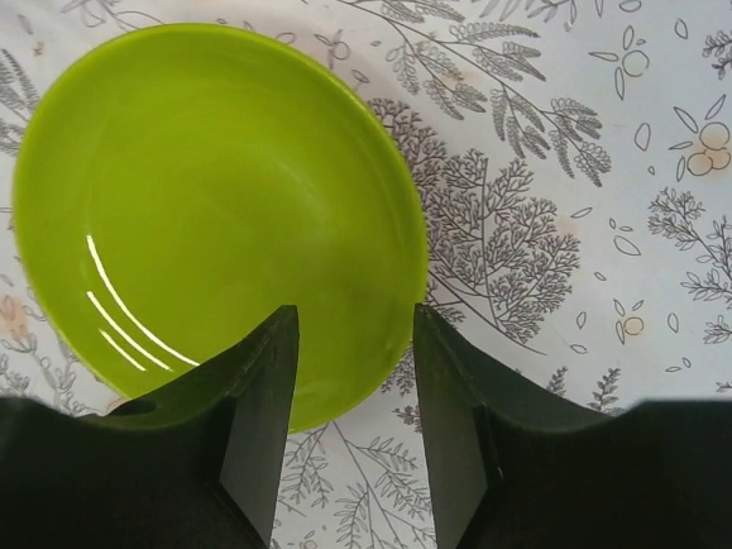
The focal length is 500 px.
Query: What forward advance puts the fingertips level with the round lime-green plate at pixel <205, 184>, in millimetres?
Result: 56 millimetres in the pointing direction.
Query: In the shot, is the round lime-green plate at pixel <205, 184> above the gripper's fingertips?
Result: Yes.
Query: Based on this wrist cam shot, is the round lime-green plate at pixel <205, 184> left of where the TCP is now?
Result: Yes.
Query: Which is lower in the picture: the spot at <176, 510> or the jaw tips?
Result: The spot at <176, 510> is lower in the picture.
